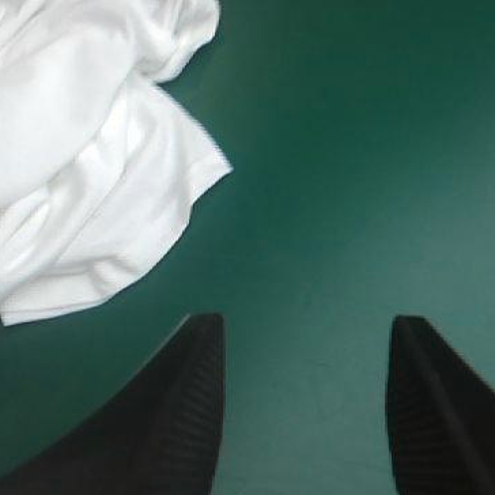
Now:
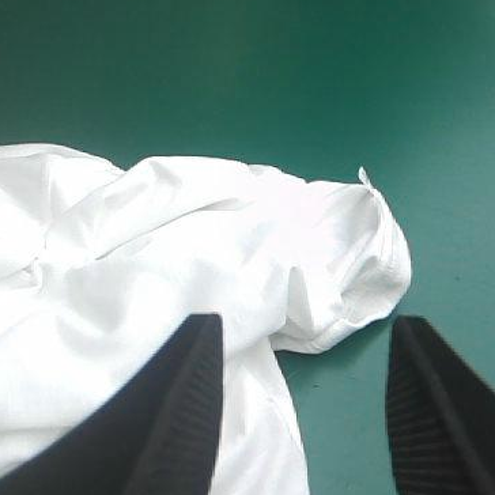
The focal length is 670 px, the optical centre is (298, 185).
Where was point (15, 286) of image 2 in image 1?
hidden
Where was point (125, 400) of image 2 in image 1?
on the gripper
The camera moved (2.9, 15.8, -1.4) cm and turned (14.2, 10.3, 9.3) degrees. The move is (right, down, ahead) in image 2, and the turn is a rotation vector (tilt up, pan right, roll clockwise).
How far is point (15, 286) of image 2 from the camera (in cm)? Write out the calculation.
In image 1: hidden, so can't triangulate
Depth ≈ 35.1 cm
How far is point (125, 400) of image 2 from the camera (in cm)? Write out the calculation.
In image 1: it moves with the camera, so can't triangulate
Depth ≈ 8.8 cm
